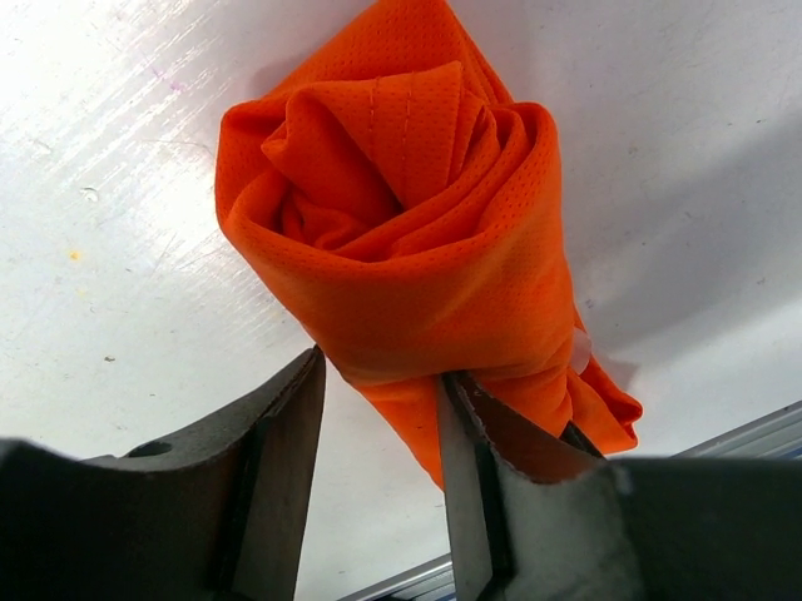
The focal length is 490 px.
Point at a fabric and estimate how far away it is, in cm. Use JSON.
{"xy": [389, 187], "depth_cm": 10.3}
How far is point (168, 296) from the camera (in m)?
0.149
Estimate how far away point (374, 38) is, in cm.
9.8
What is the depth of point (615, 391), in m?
0.215
